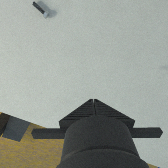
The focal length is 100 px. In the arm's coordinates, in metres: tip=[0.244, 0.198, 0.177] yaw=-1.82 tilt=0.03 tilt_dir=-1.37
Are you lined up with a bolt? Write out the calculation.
Bolt: at (41, 10)
Going straight down, the gripper lands at: (89, 73)
Gap right in the image: about -0.075 m
Gap up in the image: about 0.111 m
Image right, in the arm's axes = (cos(yaw), sin(yaw)) = (cos(-1.82), sin(-1.82)) = (-0.247, -0.969)
Image up, in the arm's axes = (-sin(yaw), cos(yaw)) = (0.969, -0.247)
Move = gap right * image right + gap up * image up = -0.075 * (-0.247, -0.969) + 0.111 * (0.969, -0.247) = (0.126, 0.045) m
New position = tip + move = (0.244, 0.198) + (0.126, 0.045) = (0.370, 0.243) m
Distance to move = sqrt(0.126^2 + 0.045^2) = 0.134 m
Lined up (within 0.02 m)? 0.134 >= 0.02, so no
